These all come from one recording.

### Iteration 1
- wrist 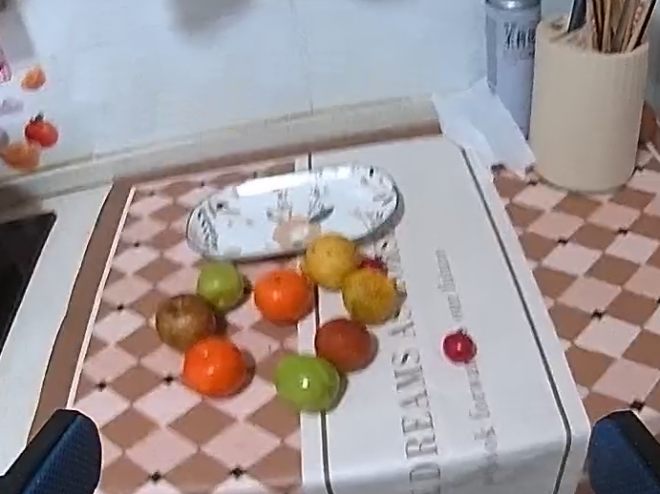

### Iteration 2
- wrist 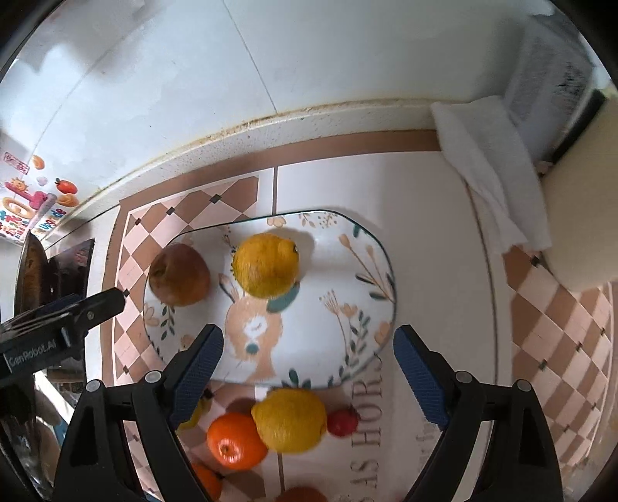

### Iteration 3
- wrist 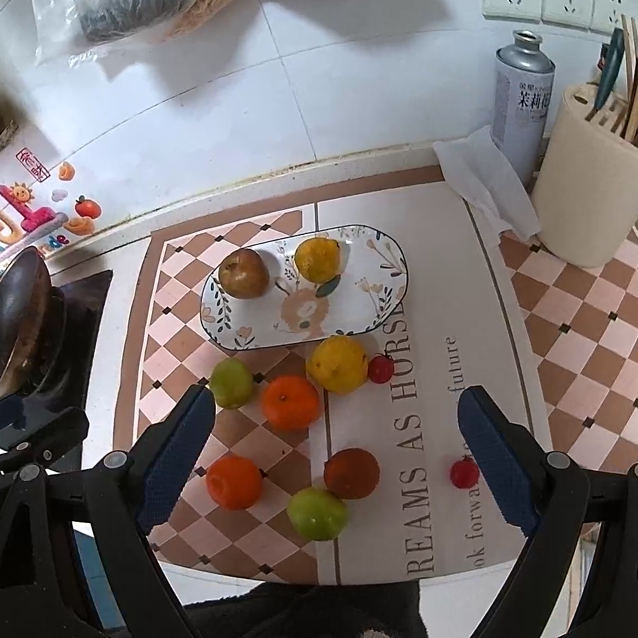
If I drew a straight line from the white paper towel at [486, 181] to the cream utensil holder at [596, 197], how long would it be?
0.179 m
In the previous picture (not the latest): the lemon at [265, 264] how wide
0.056 m
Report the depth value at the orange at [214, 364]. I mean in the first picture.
0.575 m
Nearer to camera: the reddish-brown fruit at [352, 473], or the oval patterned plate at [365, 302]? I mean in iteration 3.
the reddish-brown fruit
